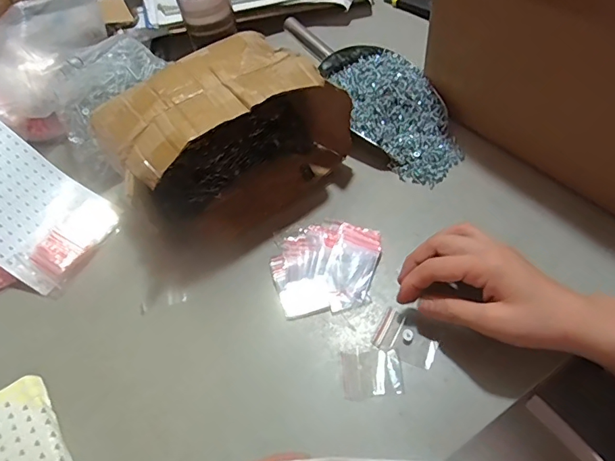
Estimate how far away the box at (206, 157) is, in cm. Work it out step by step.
Endpoints: (140, 227), (351, 100)
Physical size: about 26.2 cm
Apparent size = sqrt((351 - 140)^2 + (227 - 100)^2) = 246 px
Focal length: about 450 px
Depth = focal length * physical size / apparent size = 450 * 26.2 / 246 = 47.9 cm
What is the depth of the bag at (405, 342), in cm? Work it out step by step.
Endpoints: (380, 321), (437, 350)
Physical size: about 5.7 cm
Apparent size = sqrt((437 - 380)^2 + (350 - 321)^2) = 64 px
Depth = focal length * physical size / apparent size = 450 * 5.7 / 64 = 40.1 cm
